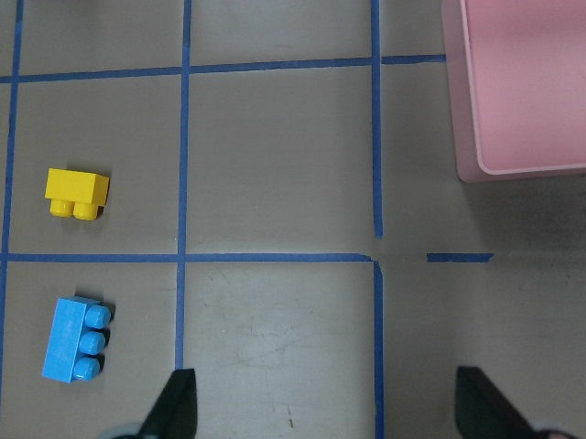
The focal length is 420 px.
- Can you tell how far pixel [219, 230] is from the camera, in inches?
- 21 inches or so.
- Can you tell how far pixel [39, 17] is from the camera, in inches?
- 23 inches or so.
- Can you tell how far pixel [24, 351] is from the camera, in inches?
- 21 inches or so.
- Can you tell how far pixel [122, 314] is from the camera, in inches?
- 21 inches or so.
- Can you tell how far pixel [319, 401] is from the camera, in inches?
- 19 inches or so.
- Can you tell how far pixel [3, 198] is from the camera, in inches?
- 22 inches or so.
